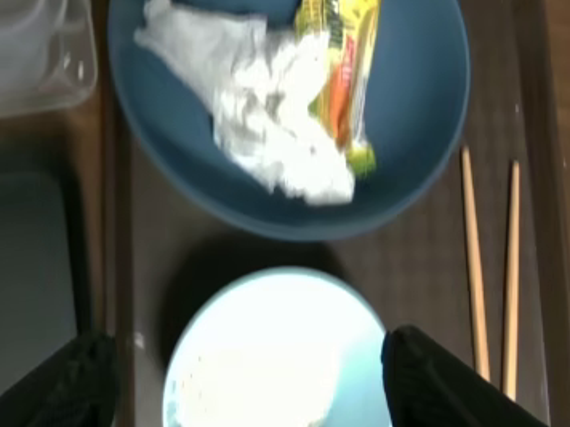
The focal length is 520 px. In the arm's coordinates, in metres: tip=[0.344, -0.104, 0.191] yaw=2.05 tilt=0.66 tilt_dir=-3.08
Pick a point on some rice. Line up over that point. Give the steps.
Rice: pixel (255, 395)
Spot straight below the gripper: (136, 280)
Error right in the image ≈ 0.063 m
Error up in the image ≈ -0.060 m
Image right, in the arm's axes = (cos(yaw), sin(yaw)) = (cos(2.05), sin(2.05)) = (-0.461, 0.887)
Image up, in the arm's axes = (-sin(yaw), cos(yaw)) = (-0.887, -0.461)
Move = error right × image right + error up × image up = 0.063 × (-0.461, 0.887) + (-0.060) × (-0.887, -0.461) = (0.024, 0.084) m
New position = tip + move = (0.344, -0.104) + (0.024, 0.084) = (0.368, -0.020) m
Length of the move = √(0.024² + 0.084²) = 0.087 m
Lined up before moving (within 0.02 m)? 0.087 ≥ 0.02, so no
